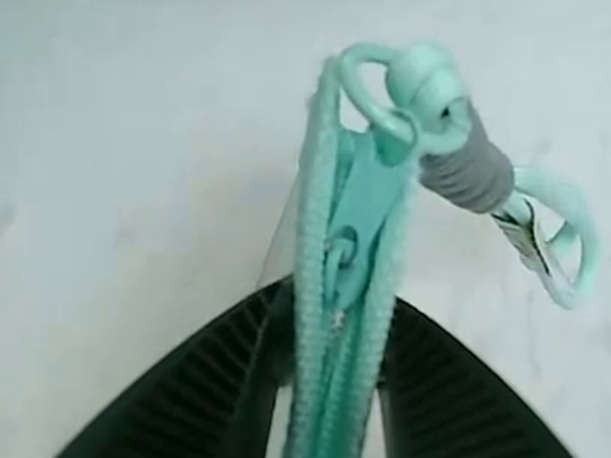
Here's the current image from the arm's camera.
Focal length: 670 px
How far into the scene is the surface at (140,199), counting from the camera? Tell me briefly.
14.8 inches from the camera.
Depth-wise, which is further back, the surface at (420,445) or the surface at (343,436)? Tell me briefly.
I think the surface at (343,436).
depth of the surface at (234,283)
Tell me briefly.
That's 13.3 inches.
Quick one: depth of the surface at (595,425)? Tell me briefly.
About 10.4 inches.
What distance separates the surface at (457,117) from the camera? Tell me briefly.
About 4.8 inches.
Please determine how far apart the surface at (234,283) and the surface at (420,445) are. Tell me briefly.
Around 9.7 inches, point to point.
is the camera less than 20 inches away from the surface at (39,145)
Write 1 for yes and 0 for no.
1
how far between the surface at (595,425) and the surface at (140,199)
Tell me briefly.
About 9.9 inches.
